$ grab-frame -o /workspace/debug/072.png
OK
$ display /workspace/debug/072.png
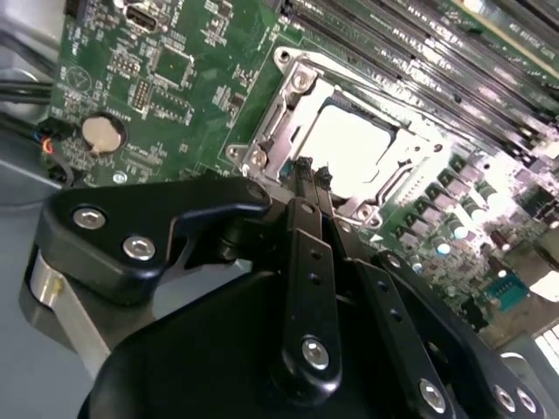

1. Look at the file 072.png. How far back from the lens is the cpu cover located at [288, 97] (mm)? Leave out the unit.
169
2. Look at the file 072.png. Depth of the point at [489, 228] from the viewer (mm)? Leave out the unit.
212
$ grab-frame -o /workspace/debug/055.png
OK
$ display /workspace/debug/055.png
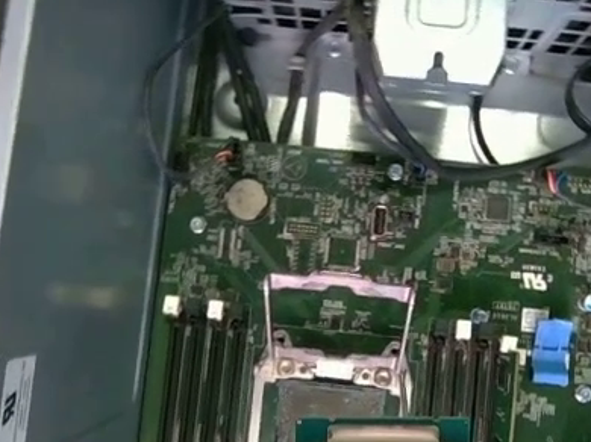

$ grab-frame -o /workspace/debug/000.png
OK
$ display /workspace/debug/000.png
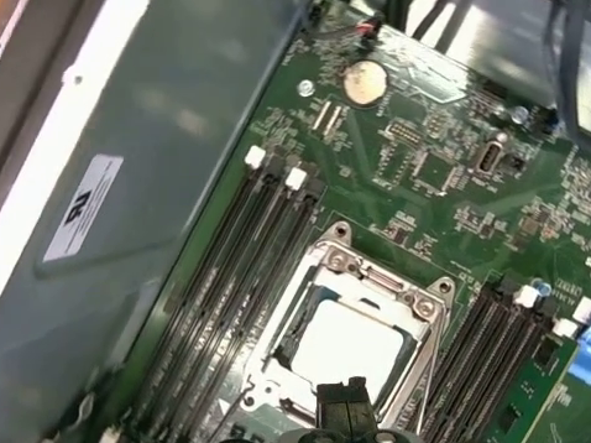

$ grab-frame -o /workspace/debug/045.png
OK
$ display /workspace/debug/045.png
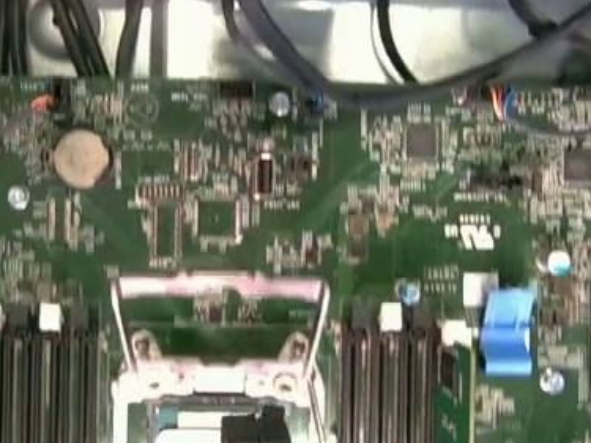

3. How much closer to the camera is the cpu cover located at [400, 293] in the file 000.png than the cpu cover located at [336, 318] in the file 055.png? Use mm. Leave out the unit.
60
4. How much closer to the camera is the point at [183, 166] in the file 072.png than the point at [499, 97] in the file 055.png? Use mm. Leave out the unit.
115
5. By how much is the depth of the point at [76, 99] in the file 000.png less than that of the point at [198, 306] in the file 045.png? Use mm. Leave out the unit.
139
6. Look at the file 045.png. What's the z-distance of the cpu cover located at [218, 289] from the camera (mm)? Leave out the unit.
225
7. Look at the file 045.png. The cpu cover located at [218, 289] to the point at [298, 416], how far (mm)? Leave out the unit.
54
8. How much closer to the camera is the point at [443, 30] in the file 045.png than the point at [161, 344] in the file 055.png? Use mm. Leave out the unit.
48
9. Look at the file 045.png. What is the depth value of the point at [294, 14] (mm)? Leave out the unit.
241
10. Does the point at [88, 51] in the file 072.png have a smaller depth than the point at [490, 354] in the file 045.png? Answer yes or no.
Yes.
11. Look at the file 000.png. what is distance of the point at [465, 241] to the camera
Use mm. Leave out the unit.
229
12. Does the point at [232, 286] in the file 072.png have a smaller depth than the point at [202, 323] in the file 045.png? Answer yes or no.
Yes.
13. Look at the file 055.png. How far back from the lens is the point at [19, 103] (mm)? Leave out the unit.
158
